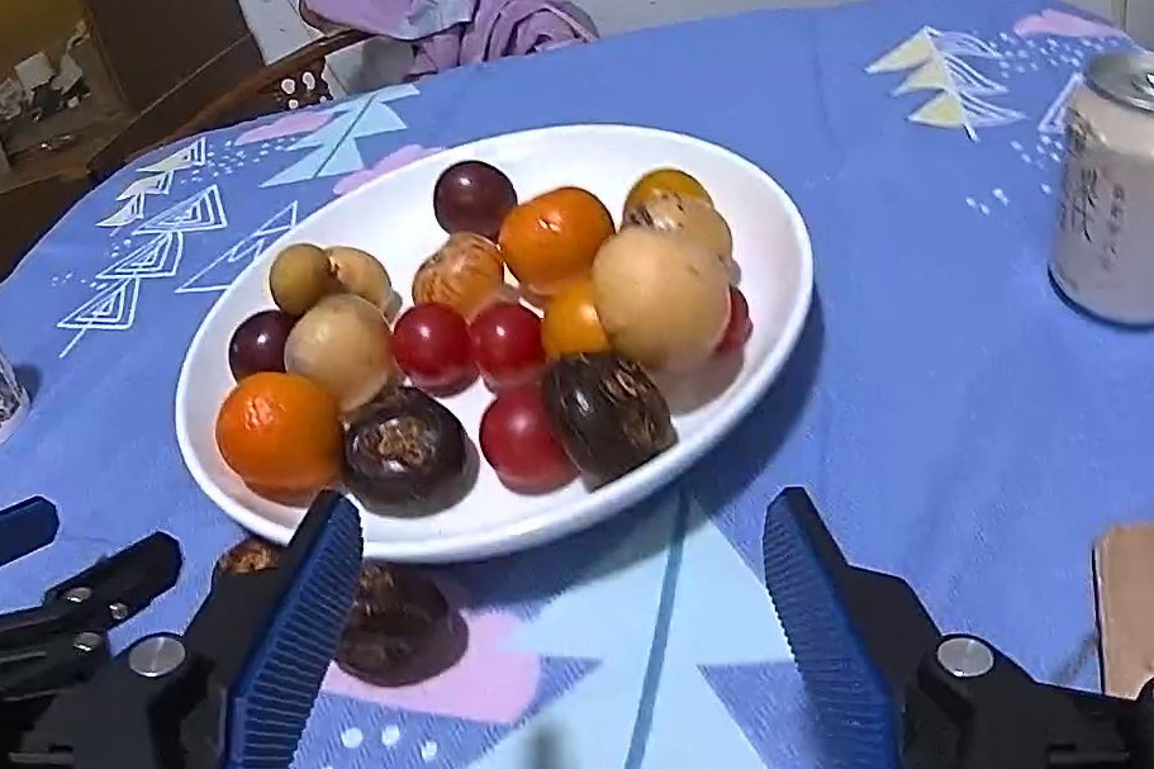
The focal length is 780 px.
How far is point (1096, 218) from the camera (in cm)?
22.9
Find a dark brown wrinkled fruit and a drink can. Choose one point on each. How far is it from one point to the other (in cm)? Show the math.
Dark brown wrinkled fruit: at (613, 421), depth ~ 21.9 cm
Drink can: at (1141, 128), depth ~ 20.2 cm
Difference in the image plane ~ 19.9 cm
Depth difference = 21.9 - 20.2 = 1.7 cm
Straight-line distance = sqrt(difference in the image plane**2 + depth difference**2) = sqrt(19.9**2 + 1.7**2) = 20.0 cm
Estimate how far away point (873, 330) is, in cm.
28.0
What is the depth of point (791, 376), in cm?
27.1
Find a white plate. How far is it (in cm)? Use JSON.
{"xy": [388, 214], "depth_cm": 39.3}
